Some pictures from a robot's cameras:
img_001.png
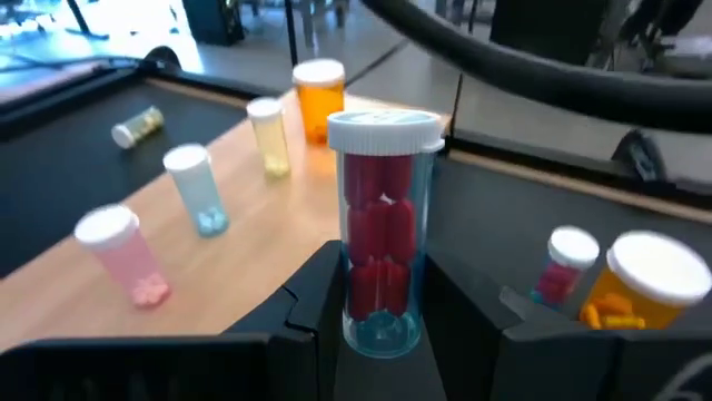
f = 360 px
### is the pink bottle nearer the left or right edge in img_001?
Left.

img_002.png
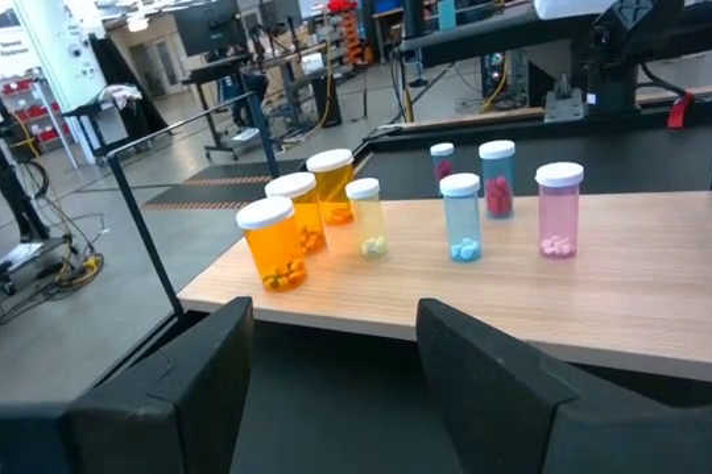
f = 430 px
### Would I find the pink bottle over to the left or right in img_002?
Right.

